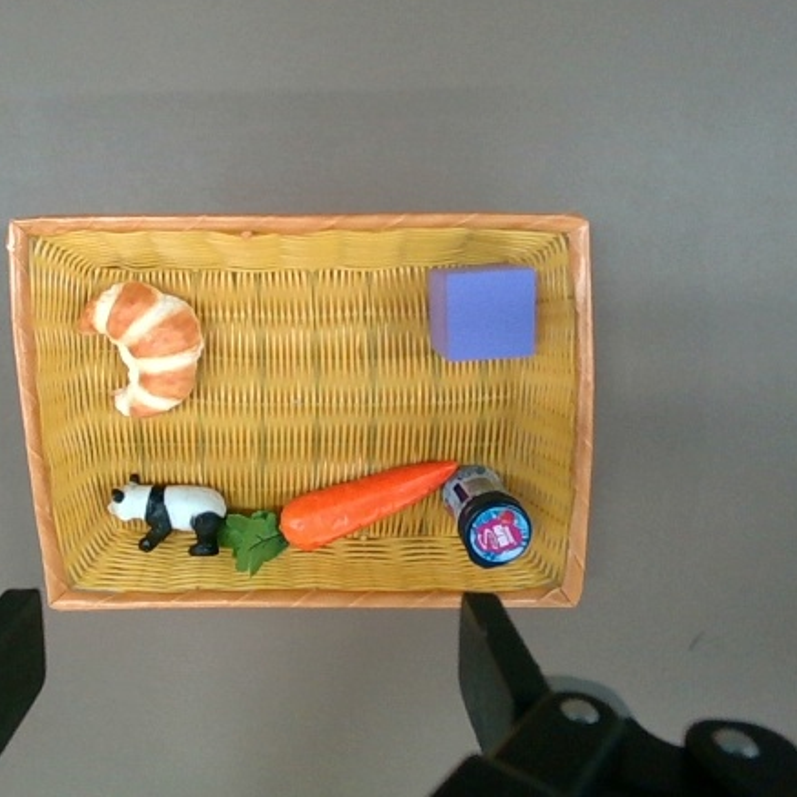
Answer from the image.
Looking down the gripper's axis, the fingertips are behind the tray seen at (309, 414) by 15.5 inches.
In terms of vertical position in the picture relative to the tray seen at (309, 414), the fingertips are further down.
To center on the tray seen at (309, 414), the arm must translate right.
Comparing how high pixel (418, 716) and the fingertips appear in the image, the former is lower.
